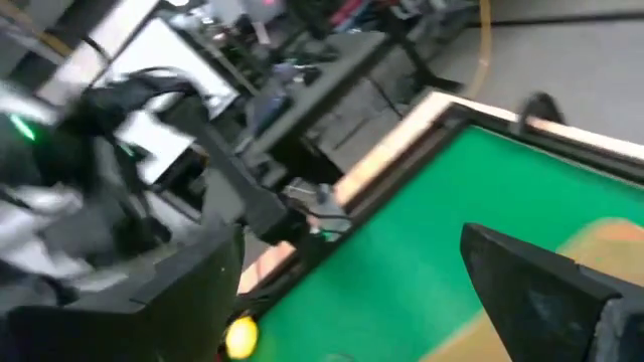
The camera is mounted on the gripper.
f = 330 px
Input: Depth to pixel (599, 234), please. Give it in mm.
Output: 270
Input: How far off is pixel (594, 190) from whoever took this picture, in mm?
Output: 359
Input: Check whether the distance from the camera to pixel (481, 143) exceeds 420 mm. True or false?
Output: True.
